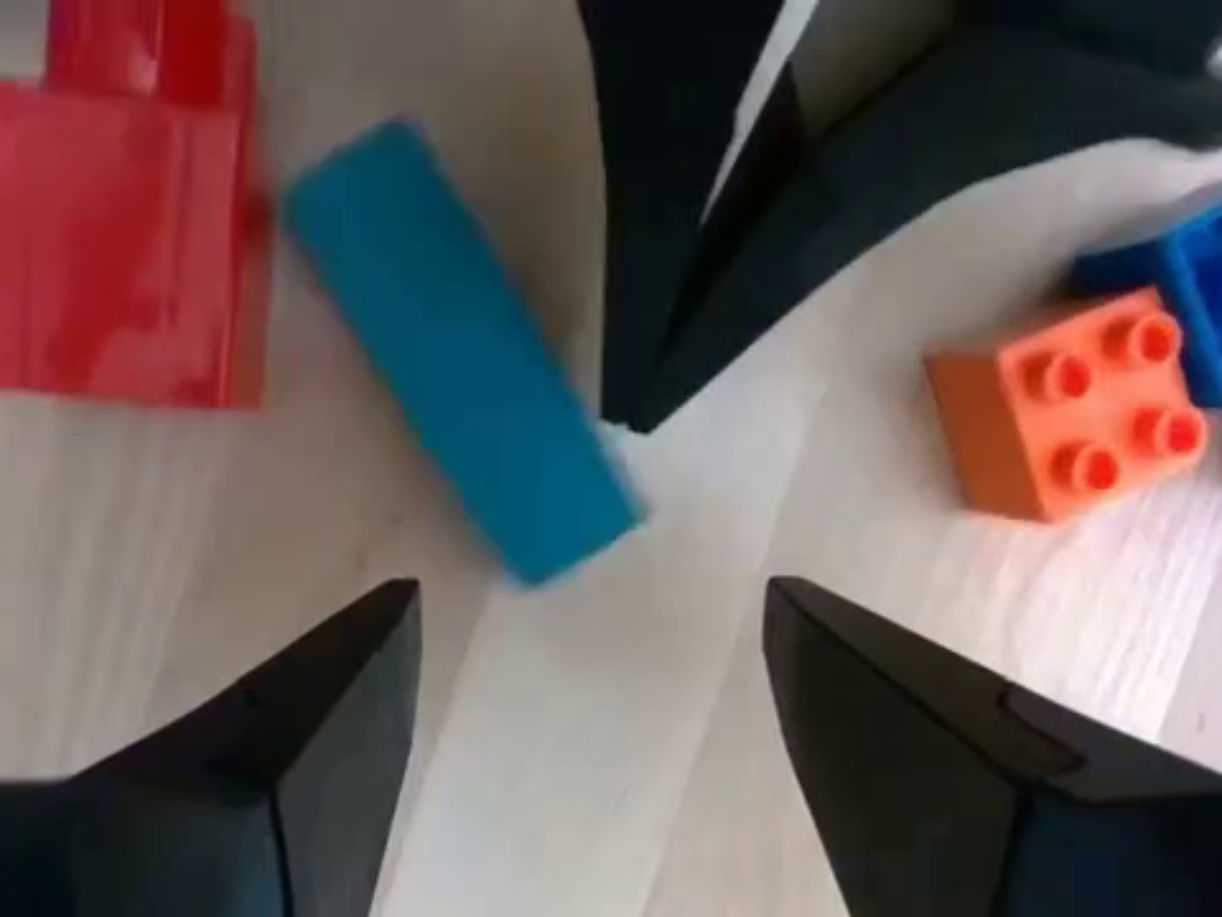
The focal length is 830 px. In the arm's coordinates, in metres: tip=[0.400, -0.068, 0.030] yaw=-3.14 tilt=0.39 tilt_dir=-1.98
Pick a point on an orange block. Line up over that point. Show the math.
Orange block: at (1073, 421)
Where the gripper would land: (555, 579)
Error right in the picture ≈ 0.087 m
Error up in the picture ≈ 0.026 m
Picture right, in the arm's axes = (cos(yaw), sin(yaw)) = (cos(-3.14), sin(-3.14)) = (-1.000, -0.002)
Picture up, in the arm's axes = (-sin(yaw), cos(yaw)) = (0.002, -1.000)
Move = error right × picture right + error up × picture up = 0.087 × (-1.000, -0.002) + 0.026 × (0.002, -1.000) = (-0.087, -0.026) m
Target = tip + move = (0.400, -0.068) + (-0.087, -0.026) = (0.313, -0.094) m
Distance to move = √((-0.087)² + (-0.026)²) = 0.091 m
Already lined up (within 0.02 m)? 0.091 ≥ 0.02, so no
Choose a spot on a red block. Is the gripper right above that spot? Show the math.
Red block: at (123, 205)
Where the gripper would land: (555, 579)
Error right in the picture ≈ -0.059 m
Error up in the picture ≈ 0.049 m
Picture right, in the arm's axes = (cos(yaw), sin(yaw)) = (cos(-3.14), sin(-3.14)) = (-1.000, -0.002)
Picture up, in the arm's axes = (-sin(yaw), cos(yaw)) = (0.002, -1.000)
Move = error right × picture right + error up × picture up = -0.059 × (-1.000, -0.002) + 0.049 × (0.002, -1.000) = (0.059, -0.049) m
Target = tip + move = (0.400, -0.068) + (0.059, -0.049) = (0.459, -0.117) m
Distance to move = √(0.059² + (-0.049)²) = 0.077 m
Lined up (within 0.02 m)? 0.077 ≥ 0.02, so no
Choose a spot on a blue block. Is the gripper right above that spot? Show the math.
Blue block: at (383, 225)
Where the gripper would land: (555, 579)
Error right in the picture ≈ -0.027 m
Error up in the picture ≈ 0.053 m
Picture right, in the arm's axes = (cos(yaw), sin(yaw)) = (cos(-3.14), sin(-3.14)) = (-1.000, -0.002)
Picture up, in the arm's axes = (-sin(yaw), cos(yaw)) = (0.002, -1.000)
Move = error right × picture right + error up × picture up = -0.027 × (-1.000, -0.002) + 0.053 × (0.002, -1.000) = (0.027, -0.053) m
Target = tip + move = (0.400, -0.068) + (0.027, -0.053) = (0.427, -0.121) m
Distance to move = √(0.027² + (-0.053)²) = 0.059 m
Lined up (within 0.02 m)? 0.059 ≥ 0.02, so no
